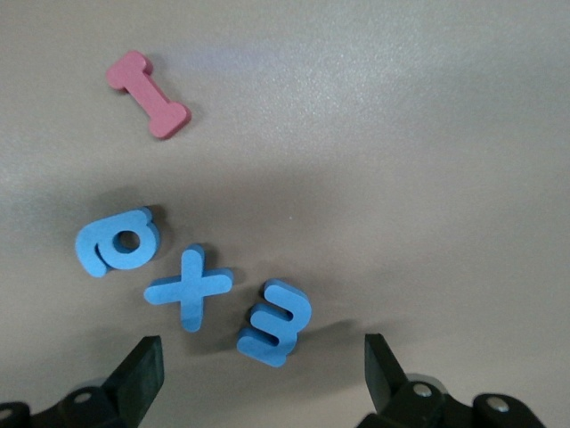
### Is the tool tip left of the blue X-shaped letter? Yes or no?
no

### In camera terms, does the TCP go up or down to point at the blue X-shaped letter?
Up.

